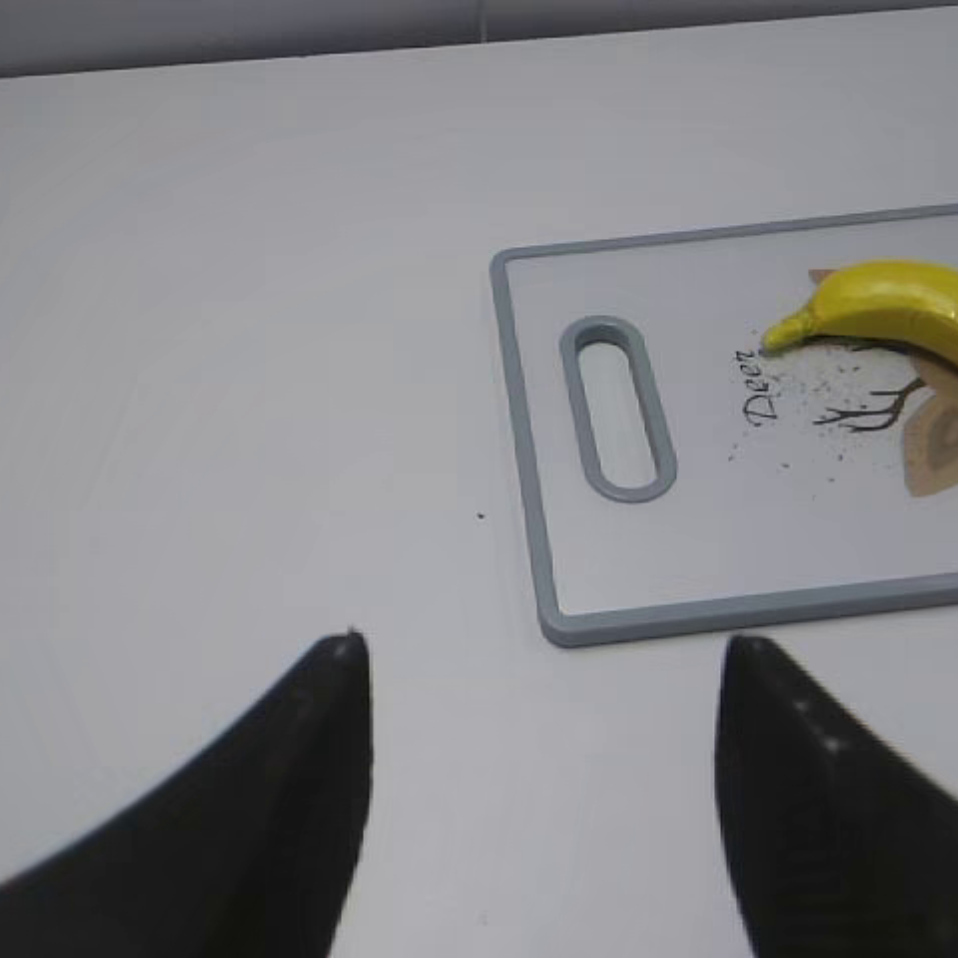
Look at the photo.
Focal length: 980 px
Which way is the plastic banana from the fingertips, left or right, and how far?
(A) left by 180 mm (B) right by 180 mm
(B) right by 180 mm
Looking down the gripper's axis, how far ahead of the tips is the plastic banana?
(A) 601 mm (B) 179 mm (C) 328 mm
(C) 328 mm
